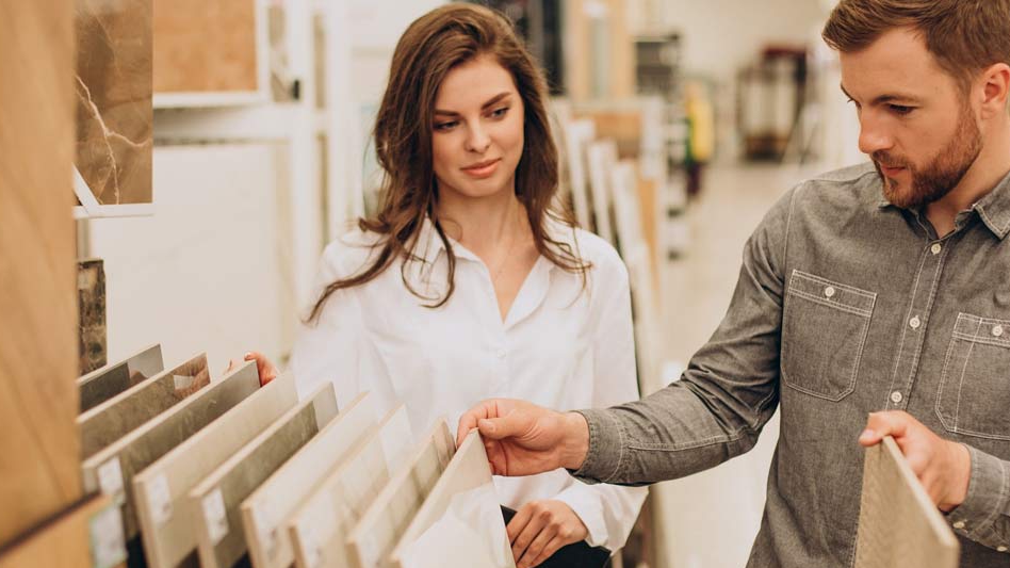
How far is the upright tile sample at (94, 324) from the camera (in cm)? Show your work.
Endpoints: (90, 259), (93, 371)
Real span ≈ 15.4 cm
Apparent span = sqrt((93 - 90)^2 + (371 - 259)^2) = 112 px
Focal length ≈ 1120 px
Depth = focal length * real span / apparent span = 1120 * 15.4 / 112 = 154.0 cm
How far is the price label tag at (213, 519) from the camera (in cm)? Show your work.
Endpoints: (211, 491), (220, 541)
Real span ≈ 4.2 cm
Apparent span = sqrt((220 - 211)^2 + (541 - 491)^2) = 51 px
Depth = focal length * real span / apparent span = 1120 * 4.2 / 51 = 92.2 cm
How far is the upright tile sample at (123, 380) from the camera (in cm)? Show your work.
Endpoints: (79, 397), (161, 351)
Real span ≈ 10.1 cm
Apparent span = sqrt((161 - 79)^2 + (397 - 351)^2) = 94 px
Depth = focal length * real span / apparent span = 1120 * 10.1 / 94 = 120.3 cm
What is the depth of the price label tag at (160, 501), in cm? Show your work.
Endpoints: (160, 474), (158, 523)
Real span ≈ 4.1 cm
Apparent span = sqrt((160 - 158)^2 + (523 - 474)^2) = 49 px
Depth = focal length * real span / apparent span = 1120 * 4.1 / 49 = 93.7 cm
